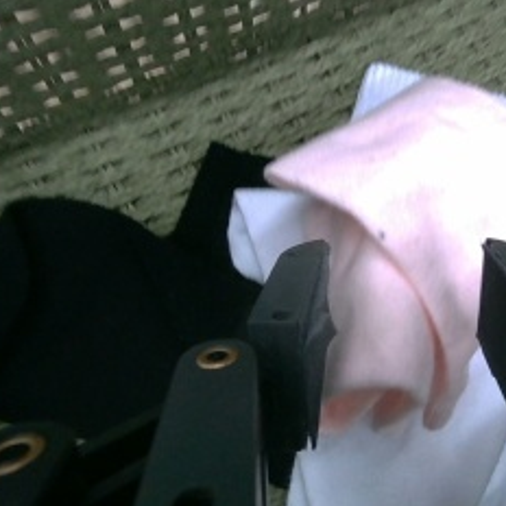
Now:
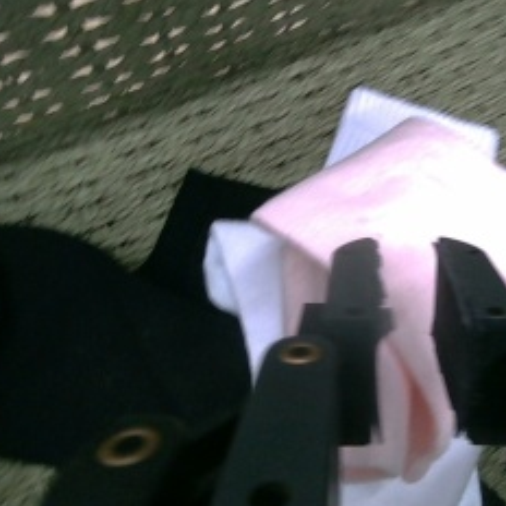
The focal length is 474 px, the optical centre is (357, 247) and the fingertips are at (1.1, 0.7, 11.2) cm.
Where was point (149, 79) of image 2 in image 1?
[171, 62]
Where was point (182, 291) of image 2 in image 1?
[207, 256]
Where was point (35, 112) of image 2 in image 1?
[62, 96]
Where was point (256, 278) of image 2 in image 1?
[279, 242]
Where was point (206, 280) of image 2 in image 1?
[230, 248]
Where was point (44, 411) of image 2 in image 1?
[73, 381]
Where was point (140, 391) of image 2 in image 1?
[168, 358]
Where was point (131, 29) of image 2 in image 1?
[152, 8]
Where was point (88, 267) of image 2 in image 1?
[116, 237]
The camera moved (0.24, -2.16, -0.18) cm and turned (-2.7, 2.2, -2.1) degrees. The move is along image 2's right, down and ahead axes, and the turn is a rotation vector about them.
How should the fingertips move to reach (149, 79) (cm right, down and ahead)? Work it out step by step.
Match in image 1: (171, 62)
Lens distortion: small
With the camera's turn undone = (171, 62) rotated by (2.7, -2.2, 2.1) degrees = (153, 25)
Parallax in y = 25 - 79 = -54 px
Pixels from centre = 25 - 247 = -222 px
Depth = (focal length × move down - pixels from centre × move ahead) / parallax = (474 × (-2.16) - (-222) × (-0.18)) / (-54) = (-1023.84 - 39.96) / (-54) = -1063.8 / (-54) = 19.7 cm
Right of the camera = (x - centre x) × depth / focal length = (149 - 357) × 19.7 / 474 = -8.6 cm
Down from the camera = (y - centre y) × depth / focal length = (79 - 247) × 19.7 / 474 = -7.0 cm
From the fingertips = (right, down, depth) - fingertips = (-8.6, -7.0, 19.7) - (1.1, 0.7, 11.2) = (-9.7, -7.7, 8.5) cm
Between the fingers? no
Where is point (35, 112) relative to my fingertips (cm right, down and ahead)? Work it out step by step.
Match in image 1: (62, 96)
Lens distortion: small
With the camera's turn undone = (62, 96) rotated by (2.7, -2.2, 2.1) degrees = (37, 55)
Parallax in y = 55 - 112 = -57 px
Pixels from centre = 55 - 247 = -192 px
Depth = (focal length × move down - pixels from centre × move ahead) / parallax = (474 × (-2.16) - (-192) × (-0.18)) / (-57) = (-1023.84 - 34.56) / (-57) = -1058.4 / (-57) = 18.6 cm
Right of the camera ≈ -12.8 cm
Down from the camera ≈ -5.4 cm
From the fingertips = (right, down, depth) - fingertips = (-12.8, -5.4, 18.6) - (1.1, 0.7, 11.2) = (-13.9, -6.1, 7.4) cm
Between the fingers? no
